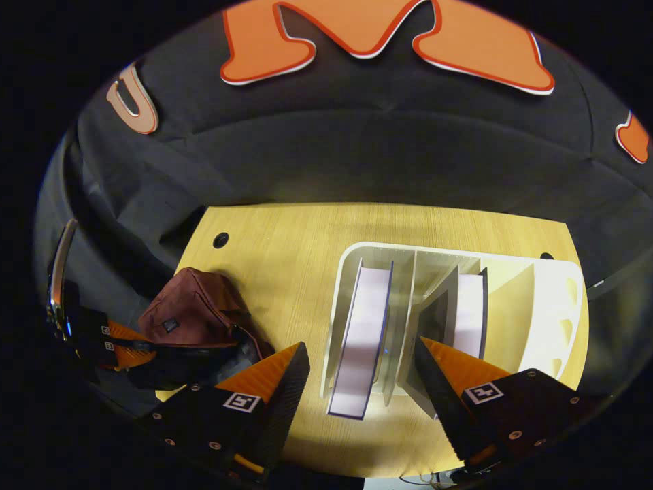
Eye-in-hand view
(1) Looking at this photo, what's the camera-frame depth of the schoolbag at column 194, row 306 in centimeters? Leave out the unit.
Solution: 35.5
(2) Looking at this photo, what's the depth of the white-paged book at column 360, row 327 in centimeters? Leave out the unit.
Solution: 15.8
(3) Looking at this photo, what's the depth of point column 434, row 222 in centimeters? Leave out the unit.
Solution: 44.3
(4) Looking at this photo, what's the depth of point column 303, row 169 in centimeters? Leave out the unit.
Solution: 35.8
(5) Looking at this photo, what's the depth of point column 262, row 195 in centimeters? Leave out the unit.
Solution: 48.3
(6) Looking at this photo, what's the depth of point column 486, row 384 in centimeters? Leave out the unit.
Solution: 5.7
